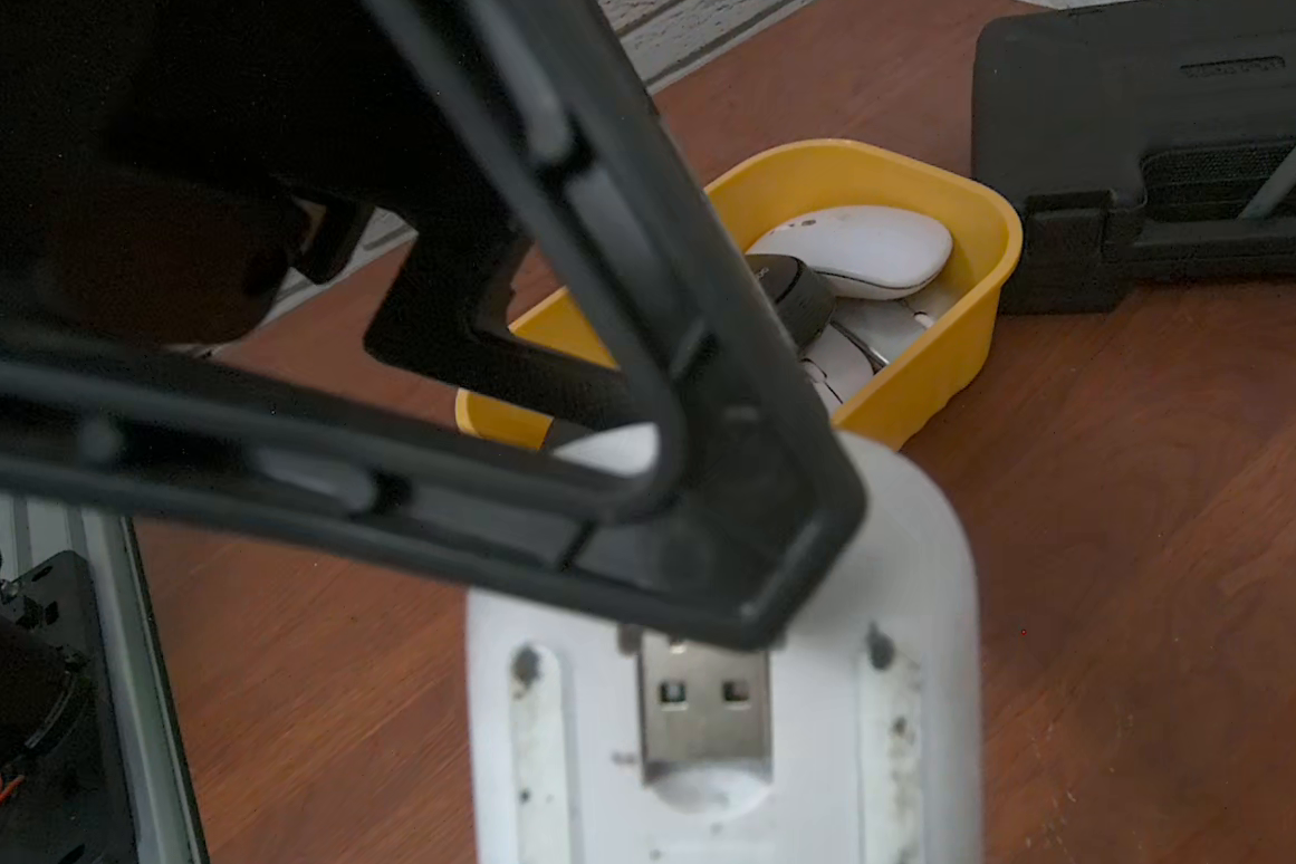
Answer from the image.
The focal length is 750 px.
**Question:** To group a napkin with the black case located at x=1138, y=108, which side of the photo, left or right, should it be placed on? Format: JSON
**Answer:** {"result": "right"}

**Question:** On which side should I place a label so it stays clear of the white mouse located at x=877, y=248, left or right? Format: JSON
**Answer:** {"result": "left"}

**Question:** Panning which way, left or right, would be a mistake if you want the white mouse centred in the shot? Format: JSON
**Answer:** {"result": "left"}

